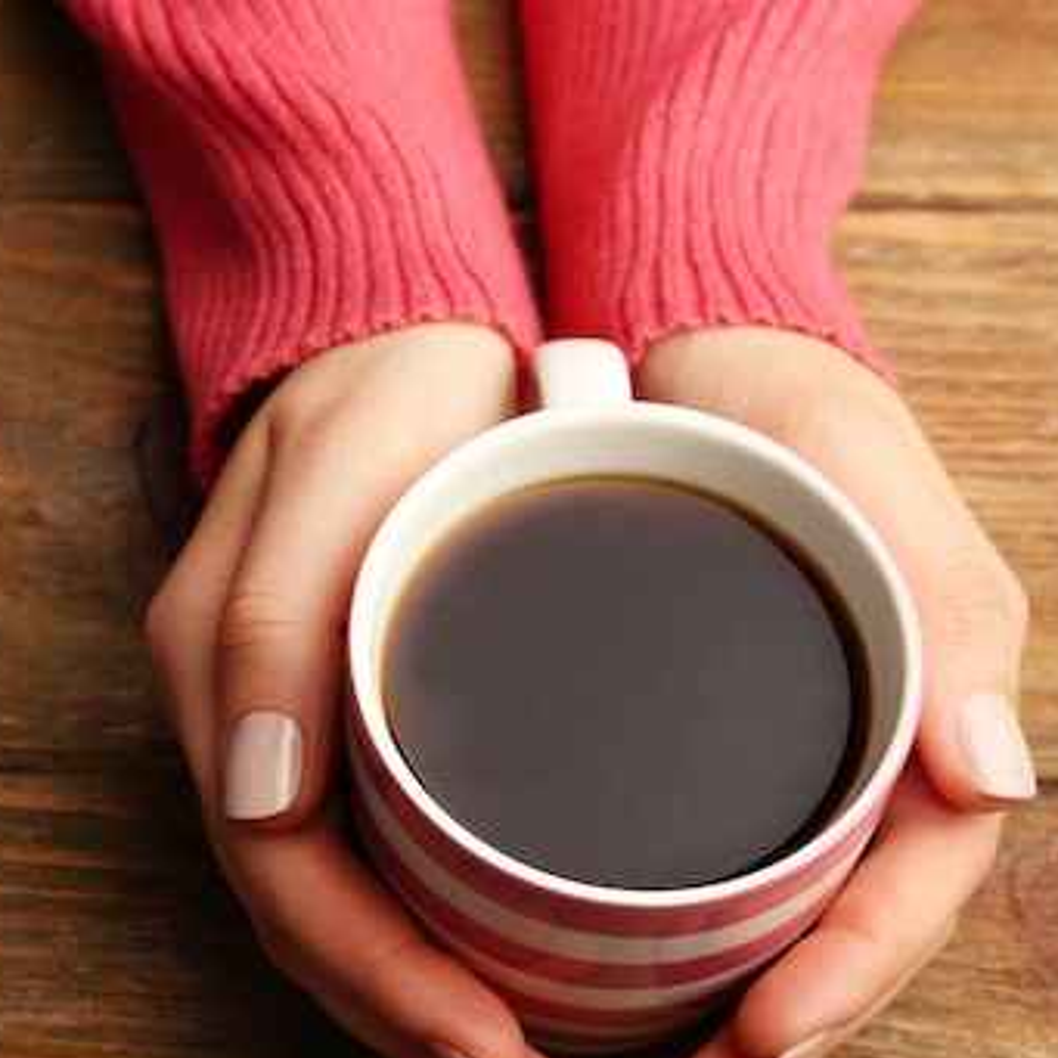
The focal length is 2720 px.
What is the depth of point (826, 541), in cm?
42.8
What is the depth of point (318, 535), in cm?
46.4
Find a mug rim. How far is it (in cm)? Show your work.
Pixel: (566, 426)
Edges: (367, 550), (913, 730)
Apparent span = sqrt((913 - 367)^2 + (730 - 550)^2) = 575 px
Physical span ≈ 8.9 cm
Depth = focal length * physical span / apparent span = 2720 * 8.9 / 575 = 42.1 cm
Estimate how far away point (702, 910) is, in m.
0.401
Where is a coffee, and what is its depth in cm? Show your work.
Pixel: (625, 684)
Edges: (395, 628), (860, 739)
Apparent span = sqrt((860 - 395)^2 + (739 - 628)^2) = 478 px
Physical span ≈ 7.6 cm
Depth = focal length * physical span / apparent span = 2720 * 7.6 / 478 = 43.2 cm
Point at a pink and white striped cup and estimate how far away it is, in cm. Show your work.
Pixel: (572, 919)
Edges: (591, 1050), (615, 349)
Apparent span = sqrt((615 - 591)^2 + (1050 - 349)^2) = 701 px
Physical span ≈ 10.9 cm
Depth = focal length * physical span / apparent span = 2720 * 10.9 / 701 = 42.3 cm
